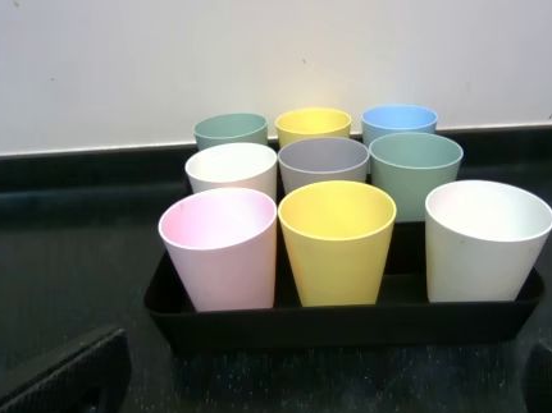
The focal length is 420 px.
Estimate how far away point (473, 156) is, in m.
0.527
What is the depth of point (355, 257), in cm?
25.6
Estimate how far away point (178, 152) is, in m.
0.525
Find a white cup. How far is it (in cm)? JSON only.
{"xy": [488, 221], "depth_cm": 29.7}
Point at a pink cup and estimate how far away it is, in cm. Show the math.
Pixel: (218, 224)
Opposite edges: (217, 189), (217, 310)
Apparent size = 310 − 189 = 121 px
Real size ≈ 8.9 cm
Depth = focal length × real size ÷ apparent size = 420 × 8.9 ÷ 121 = 30.9 cm
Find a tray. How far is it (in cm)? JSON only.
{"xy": [400, 321], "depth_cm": 28.0}
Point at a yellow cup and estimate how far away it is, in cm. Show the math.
Pixel: (337, 212)
Opposite edges: (335, 181), (340, 304)
Apparent size = √((340 − 335)² + (304 − 181)²) = 123 px
Real size ≈ 9.2 cm
Depth = focal length × real size ÷ apparent size = 420 × 9.2 ÷ 123 = 31.4 cm
